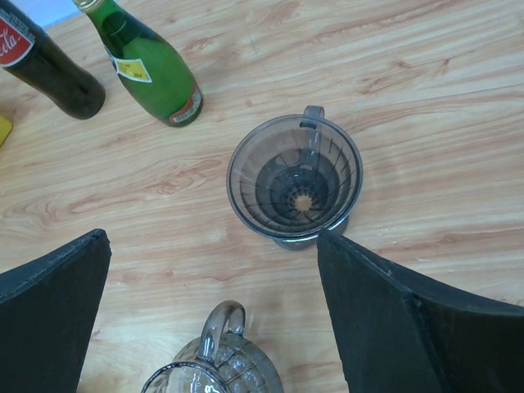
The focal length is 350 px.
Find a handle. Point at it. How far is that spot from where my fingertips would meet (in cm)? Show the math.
Where the fingertips would meet: pixel (199, 237), depth: about 14.9 cm
Handle: pixel (228, 313), depth: about 26.6 cm
Forward = object depth - fingertip depth = 26.6 - 14.9 = 11.7 cm
Right of the fingertips: about 1.7 cm
Down from the fingertips: about 7.2 cm
Total distance = sqrt(forward^2 + right^2 + down^2) = sqrt(11.7^2 + 1.7^2 + 7.2^2) = 13.8 cm
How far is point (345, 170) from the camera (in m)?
0.274
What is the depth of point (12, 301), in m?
0.078
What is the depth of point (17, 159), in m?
0.519
